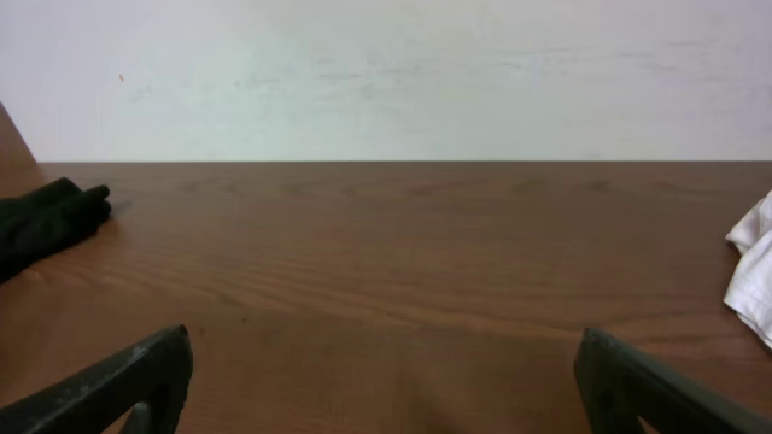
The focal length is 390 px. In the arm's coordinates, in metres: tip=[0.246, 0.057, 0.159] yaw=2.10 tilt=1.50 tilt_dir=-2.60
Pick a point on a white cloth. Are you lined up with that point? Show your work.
White cloth: at (749, 293)
Spot straight below the gripper: below the picture
Offset right in the picture: about 0.250 m
Offset up in the picture: about 0.162 m
Picture right, in the arm's axes = (cos(yaw), sin(yaw)) = (cos(2.10), sin(2.10)) = (-0.505, 0.863)
Picture up, in the arm's axes = (-sin(yaw), cos(yaw)) = (-0.863, -0.505)
Move = offset right * picture right + offset up * picture up = 0.250 * (-0.505, 0.863) + 0.162 * (-0.863, -0.505) = (-0.266, 0.134) m
Goal = tip + move = (0.246, 0.057) + (-0.266, 0.134) = (-0.020, 0.191) m
Length of the move = sqrt((-0.266)^2 + 0.134^2) = 0.298 m
Lined up (within 0.02 m)? 0.298 >= 0.02, so no
